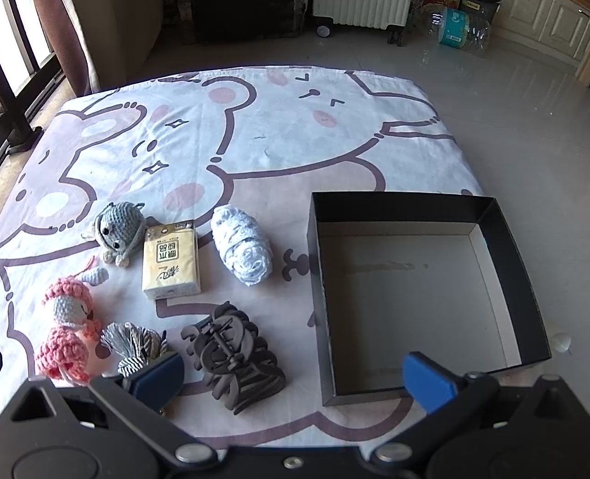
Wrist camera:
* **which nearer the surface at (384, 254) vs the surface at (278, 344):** the surface at (278, 344)
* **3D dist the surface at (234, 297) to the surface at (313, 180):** 0.189 m
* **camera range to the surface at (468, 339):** 0.284 m
